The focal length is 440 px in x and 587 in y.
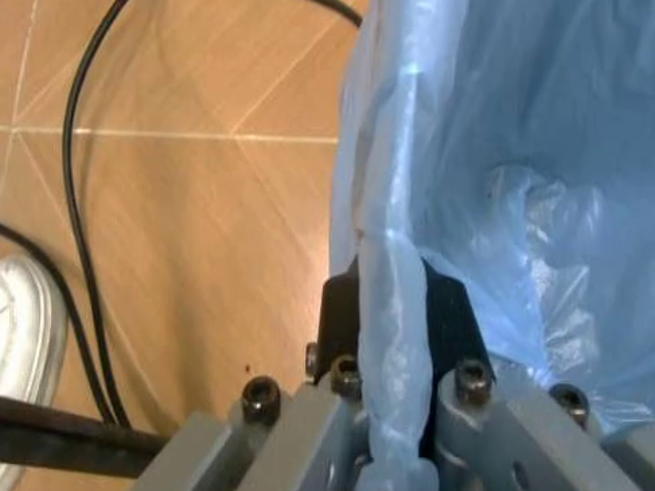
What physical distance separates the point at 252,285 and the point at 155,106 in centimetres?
14.3

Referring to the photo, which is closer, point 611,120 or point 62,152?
point 611,120

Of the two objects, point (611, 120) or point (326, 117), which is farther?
point (326, 117)

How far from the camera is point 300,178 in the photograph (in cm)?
33.8

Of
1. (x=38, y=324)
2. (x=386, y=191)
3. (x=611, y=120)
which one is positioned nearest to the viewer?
(x=386, y=191)

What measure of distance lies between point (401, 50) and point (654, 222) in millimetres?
200

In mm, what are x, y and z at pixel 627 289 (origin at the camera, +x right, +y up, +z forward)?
(162, -18, 225)

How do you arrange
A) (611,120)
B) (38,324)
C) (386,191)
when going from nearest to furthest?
(386,191)
(611,120)
(38,324)

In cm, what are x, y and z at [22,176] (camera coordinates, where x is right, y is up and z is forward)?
(-25.3, 4.3, 37.8)

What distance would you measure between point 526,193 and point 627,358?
0.085m

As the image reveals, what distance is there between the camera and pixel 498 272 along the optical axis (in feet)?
0.793

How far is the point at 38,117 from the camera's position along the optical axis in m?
0.385

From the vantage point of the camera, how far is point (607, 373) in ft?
0.736

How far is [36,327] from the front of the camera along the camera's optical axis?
1.086 feet

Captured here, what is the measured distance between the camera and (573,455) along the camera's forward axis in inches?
2.65

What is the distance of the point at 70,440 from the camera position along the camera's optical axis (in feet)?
0.705

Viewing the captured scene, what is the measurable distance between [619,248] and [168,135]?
1.061ft

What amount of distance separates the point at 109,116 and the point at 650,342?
401 millimetres

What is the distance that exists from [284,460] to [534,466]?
0.141 ft

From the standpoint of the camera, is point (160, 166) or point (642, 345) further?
point (160, 166)

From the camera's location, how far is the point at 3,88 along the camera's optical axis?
1.299 ft

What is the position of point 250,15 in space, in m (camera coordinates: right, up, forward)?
(-0.062, 0.143, 0.370)

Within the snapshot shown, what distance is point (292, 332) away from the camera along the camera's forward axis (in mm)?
318
